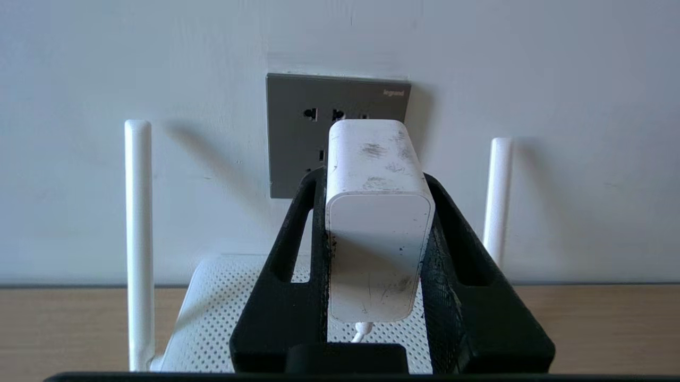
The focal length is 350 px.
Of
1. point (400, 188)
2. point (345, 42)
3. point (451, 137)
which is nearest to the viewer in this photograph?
point (400, 188)

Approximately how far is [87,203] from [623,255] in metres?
0.466

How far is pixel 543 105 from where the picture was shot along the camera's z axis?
0.797 feet

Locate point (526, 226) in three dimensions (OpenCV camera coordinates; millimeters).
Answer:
(164, 28, 305)

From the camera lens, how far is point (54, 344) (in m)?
0.263

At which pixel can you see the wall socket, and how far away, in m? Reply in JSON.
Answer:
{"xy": [297, 138], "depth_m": 0.225}

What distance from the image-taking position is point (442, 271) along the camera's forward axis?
0.273ft

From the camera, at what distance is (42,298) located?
28.8 cm

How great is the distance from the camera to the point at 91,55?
0.659 feet

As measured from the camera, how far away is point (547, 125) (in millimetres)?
252

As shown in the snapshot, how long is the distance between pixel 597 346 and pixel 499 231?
0.473 feet

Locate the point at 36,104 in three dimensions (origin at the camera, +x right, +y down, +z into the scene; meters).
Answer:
(-0.187, -0.056, 0.214)

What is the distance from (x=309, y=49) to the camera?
0.204 meters

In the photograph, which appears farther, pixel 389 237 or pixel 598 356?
pixel 598 356

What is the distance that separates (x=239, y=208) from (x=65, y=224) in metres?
0.129

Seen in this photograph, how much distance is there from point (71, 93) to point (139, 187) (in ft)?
0.235

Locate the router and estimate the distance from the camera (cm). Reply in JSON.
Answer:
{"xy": [212, 313], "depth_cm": 25.2}

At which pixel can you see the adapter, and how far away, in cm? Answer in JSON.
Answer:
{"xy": [377, 212], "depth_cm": 9.3}

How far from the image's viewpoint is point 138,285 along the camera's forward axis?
0.219 meters

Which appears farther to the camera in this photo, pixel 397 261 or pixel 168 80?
pixel 168 80
